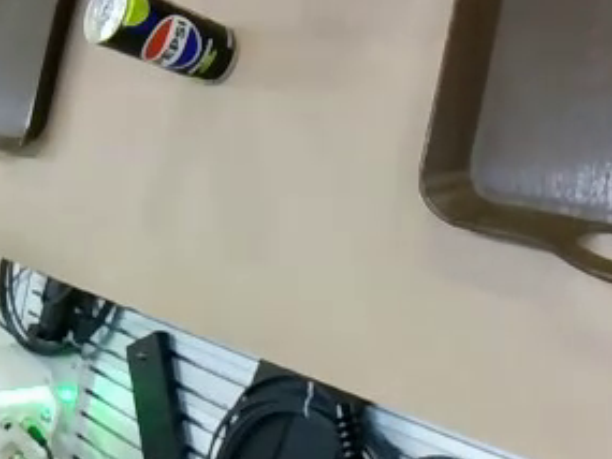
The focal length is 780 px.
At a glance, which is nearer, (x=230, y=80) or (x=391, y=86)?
(x=391, y=86)

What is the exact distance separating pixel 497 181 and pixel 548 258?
0.188 feet

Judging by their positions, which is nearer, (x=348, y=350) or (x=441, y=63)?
(x=441, y=63)

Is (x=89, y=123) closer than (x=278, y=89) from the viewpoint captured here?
No

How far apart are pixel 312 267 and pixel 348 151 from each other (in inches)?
3.29

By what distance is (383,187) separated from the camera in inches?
20.01

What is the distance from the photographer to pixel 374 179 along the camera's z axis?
514mm

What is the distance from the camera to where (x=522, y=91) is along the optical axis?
45.0 cm

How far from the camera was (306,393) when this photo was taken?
68.3cm

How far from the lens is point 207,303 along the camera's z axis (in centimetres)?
60.2

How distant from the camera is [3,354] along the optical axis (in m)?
0.95

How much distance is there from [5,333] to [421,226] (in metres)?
0.76

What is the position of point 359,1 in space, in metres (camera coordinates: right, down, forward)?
(0.039, -0.164, 0.543)

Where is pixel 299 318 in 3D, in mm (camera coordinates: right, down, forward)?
(-4, 62, 539)

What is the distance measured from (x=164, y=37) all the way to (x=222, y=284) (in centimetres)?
19.2

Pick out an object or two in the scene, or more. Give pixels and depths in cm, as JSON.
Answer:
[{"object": "can", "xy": [162, 33], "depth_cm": 55.8}]

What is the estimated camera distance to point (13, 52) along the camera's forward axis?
0.85 m

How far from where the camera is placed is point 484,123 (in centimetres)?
46.5
